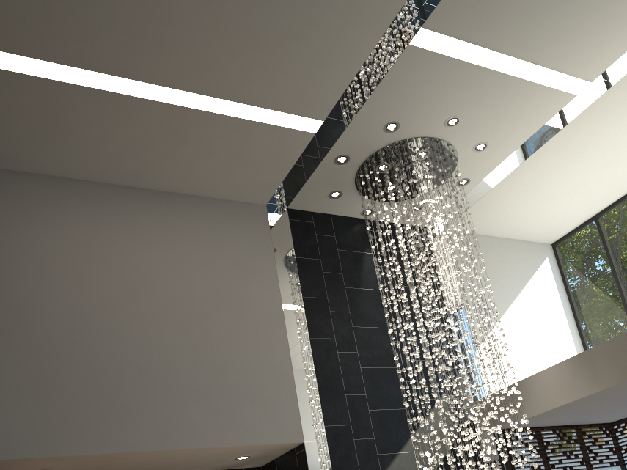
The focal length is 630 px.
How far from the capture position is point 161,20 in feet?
19.1

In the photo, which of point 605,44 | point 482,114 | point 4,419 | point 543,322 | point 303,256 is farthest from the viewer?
point 543,322

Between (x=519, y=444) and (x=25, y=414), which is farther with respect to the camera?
(x=519, y=444)

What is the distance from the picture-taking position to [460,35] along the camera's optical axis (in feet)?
21.4

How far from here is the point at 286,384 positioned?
7.17 m

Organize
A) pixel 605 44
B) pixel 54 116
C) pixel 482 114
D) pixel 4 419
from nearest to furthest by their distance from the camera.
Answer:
1. pixel 4 419
2. pixel 54 116
3. pixel 605 44
4. pixel 482 114

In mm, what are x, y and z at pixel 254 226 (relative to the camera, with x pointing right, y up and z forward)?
(-739, 93, 8161)

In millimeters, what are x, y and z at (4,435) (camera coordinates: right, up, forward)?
(-2844, -1818, 5560)

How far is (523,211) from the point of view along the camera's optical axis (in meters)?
9.71

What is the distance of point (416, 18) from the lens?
20.6 ft

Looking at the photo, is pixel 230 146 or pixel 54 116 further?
pixel 230 146

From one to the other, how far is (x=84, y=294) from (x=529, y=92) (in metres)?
5.26

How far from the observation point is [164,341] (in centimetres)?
678

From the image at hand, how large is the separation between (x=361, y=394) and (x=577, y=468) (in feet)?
11.8

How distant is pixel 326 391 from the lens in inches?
290

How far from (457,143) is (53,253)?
4777 millimetres

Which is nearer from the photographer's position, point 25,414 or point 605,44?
point 25,414

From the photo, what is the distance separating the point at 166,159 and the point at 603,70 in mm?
4804

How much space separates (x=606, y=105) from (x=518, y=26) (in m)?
2.01

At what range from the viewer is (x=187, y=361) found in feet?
22.2

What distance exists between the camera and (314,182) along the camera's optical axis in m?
8.18

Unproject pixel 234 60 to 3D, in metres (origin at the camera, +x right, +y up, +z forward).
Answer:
(-0.73, 1.56, 6.31)

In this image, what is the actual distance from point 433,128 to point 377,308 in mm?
2319
